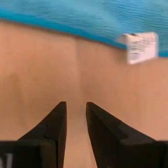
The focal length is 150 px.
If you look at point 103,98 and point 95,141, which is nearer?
point 95,141

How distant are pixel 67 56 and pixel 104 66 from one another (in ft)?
0.099

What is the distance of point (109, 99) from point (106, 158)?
0.166 feet

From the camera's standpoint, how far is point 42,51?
109 mm

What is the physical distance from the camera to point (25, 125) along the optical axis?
114 millimetres

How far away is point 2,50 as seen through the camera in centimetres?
10.3

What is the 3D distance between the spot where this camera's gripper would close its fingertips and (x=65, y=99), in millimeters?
16

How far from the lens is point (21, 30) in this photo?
4.08 inches

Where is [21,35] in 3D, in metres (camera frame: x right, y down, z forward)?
(-0.045, -0.035, 0.104)

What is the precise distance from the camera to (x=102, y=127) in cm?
7.9

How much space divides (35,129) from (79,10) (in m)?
0.085

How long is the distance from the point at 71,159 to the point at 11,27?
4.51 inches

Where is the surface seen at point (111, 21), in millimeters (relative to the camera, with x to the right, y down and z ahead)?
(20, -45, 112)

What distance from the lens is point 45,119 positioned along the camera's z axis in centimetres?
7.4

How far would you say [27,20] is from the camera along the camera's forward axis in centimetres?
10.1

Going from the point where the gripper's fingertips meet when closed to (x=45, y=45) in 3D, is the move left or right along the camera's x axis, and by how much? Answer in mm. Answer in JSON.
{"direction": "left", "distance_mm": 25}

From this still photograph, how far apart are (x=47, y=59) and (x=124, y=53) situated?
2.37 inches

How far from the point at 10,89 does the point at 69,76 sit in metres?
0.046

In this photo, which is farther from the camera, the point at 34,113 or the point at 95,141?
the point at 34,113

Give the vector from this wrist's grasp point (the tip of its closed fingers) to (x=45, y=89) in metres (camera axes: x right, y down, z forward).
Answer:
(-0.026, -0.015, 0.004)

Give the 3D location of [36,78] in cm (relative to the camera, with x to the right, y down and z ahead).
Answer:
(-3.6, -0.4, 11.1)

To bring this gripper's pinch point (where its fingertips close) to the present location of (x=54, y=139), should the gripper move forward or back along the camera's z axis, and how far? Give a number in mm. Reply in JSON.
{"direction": "back", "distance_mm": 52}

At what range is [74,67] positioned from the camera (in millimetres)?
116

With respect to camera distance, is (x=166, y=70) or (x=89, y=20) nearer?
(x=89, y=20)

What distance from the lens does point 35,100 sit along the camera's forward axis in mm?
113
